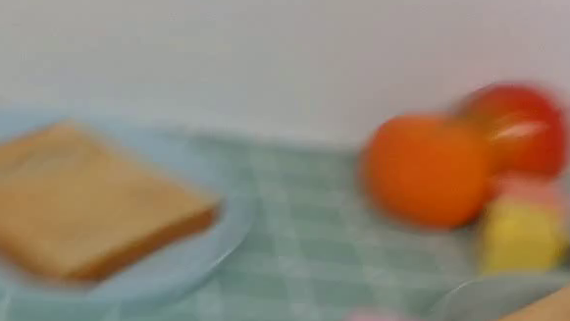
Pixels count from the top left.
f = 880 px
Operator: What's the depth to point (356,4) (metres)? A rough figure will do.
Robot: 0.59 metres
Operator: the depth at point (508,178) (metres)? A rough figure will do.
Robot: 0.59 metres
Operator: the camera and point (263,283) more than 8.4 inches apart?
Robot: yes
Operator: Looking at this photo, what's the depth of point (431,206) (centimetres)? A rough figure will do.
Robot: 57 centimetres
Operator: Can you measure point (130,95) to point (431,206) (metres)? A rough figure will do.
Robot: 0.21 metres
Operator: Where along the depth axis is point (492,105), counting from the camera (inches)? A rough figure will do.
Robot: 24 inches
